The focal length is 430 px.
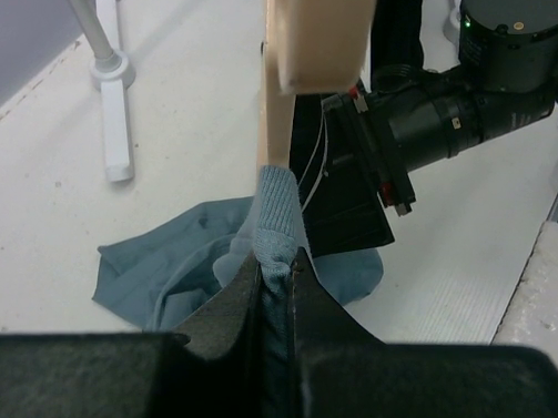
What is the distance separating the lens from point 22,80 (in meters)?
0.644

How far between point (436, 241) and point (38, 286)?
1.531 feet

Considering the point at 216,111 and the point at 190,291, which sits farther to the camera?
the point at 216,111

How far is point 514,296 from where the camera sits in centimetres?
46.7

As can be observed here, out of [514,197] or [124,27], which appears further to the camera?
[124,27]

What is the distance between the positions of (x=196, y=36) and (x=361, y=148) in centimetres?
48.8

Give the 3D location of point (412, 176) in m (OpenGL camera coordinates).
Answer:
(0.168, 0.041, -0.539)

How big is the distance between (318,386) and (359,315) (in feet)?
1.500

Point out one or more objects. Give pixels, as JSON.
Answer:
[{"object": "hanger", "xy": [321, 1]}]

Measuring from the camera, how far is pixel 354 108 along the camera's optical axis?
0.834ft

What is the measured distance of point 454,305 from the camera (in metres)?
0.471

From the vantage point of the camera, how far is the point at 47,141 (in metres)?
0.592

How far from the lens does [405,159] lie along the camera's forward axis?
28.6 centimetres

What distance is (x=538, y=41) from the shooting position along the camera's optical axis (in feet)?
0.681

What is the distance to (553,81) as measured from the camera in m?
0.255

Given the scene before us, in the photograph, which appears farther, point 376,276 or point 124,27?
point 124,27

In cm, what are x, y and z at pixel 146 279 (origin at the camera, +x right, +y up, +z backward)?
(-14.9, -8.0, -49.8)

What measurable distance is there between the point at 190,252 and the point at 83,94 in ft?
0.977
